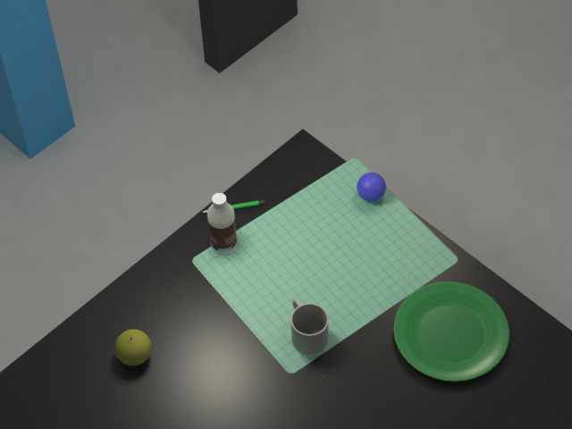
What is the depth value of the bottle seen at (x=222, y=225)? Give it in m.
2.92 metres

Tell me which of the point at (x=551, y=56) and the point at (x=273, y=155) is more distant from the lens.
the point at (x=551, y=56)

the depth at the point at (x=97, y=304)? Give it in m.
2.95 metres

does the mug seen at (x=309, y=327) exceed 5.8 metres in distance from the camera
no

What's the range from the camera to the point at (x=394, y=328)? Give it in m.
2.88 metres

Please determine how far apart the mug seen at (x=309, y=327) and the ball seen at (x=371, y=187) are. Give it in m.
0.36 metres

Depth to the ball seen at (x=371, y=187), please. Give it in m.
3.04 metres

